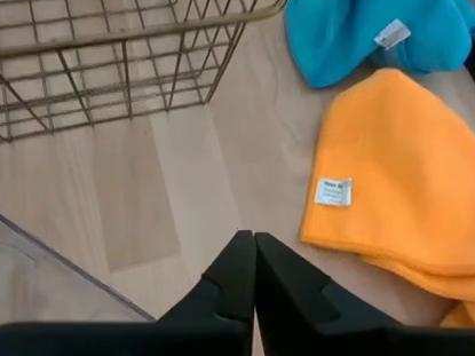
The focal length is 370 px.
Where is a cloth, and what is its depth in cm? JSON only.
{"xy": [346, 5], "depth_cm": 28.4}
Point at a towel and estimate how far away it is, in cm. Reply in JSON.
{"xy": [419, 205], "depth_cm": 25.0}
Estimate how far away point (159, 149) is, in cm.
27.0
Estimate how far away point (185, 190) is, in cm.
26.2
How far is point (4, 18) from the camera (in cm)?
29.1
